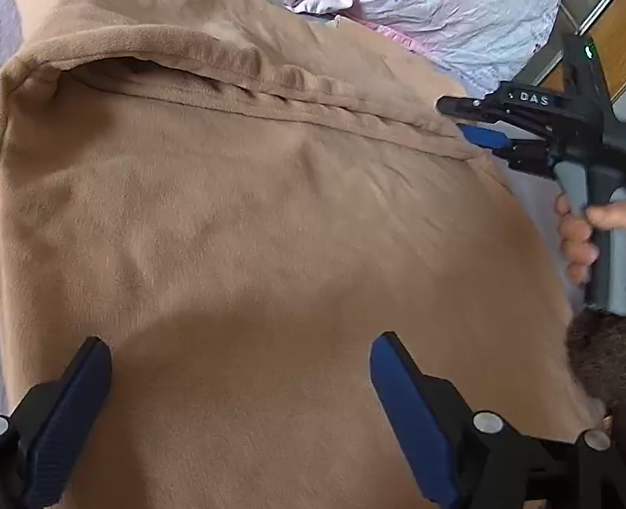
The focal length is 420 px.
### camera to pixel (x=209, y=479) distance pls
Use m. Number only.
0.109

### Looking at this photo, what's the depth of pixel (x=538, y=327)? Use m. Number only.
0.257

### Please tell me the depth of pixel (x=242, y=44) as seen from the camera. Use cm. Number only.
21.0

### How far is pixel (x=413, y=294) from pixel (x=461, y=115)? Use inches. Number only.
7.7

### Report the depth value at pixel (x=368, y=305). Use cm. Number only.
18.2

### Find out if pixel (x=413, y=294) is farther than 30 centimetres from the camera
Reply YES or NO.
NO.

